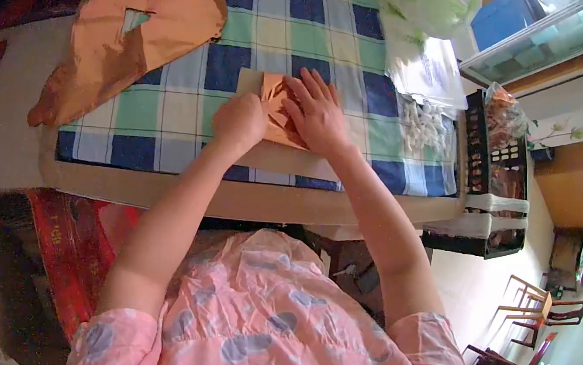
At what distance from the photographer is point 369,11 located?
0.507m

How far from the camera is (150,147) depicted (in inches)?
14.28

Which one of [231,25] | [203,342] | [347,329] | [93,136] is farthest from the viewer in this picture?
[231,25]

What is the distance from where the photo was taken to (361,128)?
0.477 m

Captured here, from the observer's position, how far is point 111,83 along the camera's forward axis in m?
0.347

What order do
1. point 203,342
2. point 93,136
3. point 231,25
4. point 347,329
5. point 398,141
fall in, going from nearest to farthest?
point 203,342
point 347,329
point 93,136
point 231,25
point 398,141

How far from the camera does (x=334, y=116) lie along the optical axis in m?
0.421

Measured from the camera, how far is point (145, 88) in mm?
366

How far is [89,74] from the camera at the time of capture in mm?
333

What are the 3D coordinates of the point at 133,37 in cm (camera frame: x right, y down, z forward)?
(-27.2, -25.5, 36.2)

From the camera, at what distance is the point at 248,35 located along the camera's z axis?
16.63 inches

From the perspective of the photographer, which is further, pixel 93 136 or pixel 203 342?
pixel 93 136

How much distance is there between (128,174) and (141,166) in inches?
2.47

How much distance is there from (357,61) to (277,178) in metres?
0.286

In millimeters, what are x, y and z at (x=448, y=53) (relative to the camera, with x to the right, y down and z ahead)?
(430, -327, 564)

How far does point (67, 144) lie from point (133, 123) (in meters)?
0.125

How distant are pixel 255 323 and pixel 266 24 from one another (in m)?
0.479

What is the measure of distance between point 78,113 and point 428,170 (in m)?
0.683

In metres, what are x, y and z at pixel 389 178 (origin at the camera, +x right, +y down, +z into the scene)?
(0.187, -0.006, 0.487)

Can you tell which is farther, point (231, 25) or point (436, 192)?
point (436, 192)

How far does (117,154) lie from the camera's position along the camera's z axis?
34.9 centimetres

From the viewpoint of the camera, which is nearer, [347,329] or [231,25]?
[347,329]

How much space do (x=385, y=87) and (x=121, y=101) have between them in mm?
491
